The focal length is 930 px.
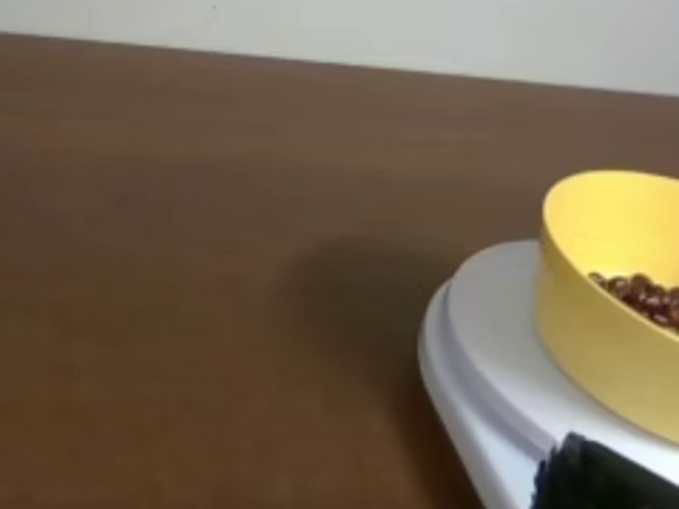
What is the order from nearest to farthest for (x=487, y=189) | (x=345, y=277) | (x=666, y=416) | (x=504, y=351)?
(x=666, y=416)
(x=504, y=351)
(x=345, y=277)
(x=487, y=189)

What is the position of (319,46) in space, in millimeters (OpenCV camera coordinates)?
(-15, -145, 652)

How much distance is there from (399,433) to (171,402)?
87 mm

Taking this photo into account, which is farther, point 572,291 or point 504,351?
point 504,351

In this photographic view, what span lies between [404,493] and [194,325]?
0.10 meters

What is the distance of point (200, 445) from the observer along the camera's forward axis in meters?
0.34

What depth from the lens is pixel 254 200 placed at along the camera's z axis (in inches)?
18.96

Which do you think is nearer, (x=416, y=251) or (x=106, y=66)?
(x=416, y=251)

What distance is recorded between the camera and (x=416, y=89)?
0.66 meters

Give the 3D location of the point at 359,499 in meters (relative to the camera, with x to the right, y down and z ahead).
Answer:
(0.005, 0.083, 0.337)

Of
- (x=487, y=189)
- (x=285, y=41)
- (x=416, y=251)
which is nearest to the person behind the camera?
(x=416, y=251)

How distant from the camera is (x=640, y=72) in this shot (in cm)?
74.1

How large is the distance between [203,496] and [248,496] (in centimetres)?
1.6

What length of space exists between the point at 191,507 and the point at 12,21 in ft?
1.28

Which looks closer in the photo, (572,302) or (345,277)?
(572,302)

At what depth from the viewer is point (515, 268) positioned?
41.5 centimetres

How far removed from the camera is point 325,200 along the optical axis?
1.642ft

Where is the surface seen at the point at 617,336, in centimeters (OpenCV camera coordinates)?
(8.7, 2.5, 33.0)

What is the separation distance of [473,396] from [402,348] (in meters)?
0.06

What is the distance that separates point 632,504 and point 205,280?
0.33m

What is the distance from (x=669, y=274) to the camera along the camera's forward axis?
41.8cm

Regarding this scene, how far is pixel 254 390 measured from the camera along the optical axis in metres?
0.36

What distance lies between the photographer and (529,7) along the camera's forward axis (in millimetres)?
680
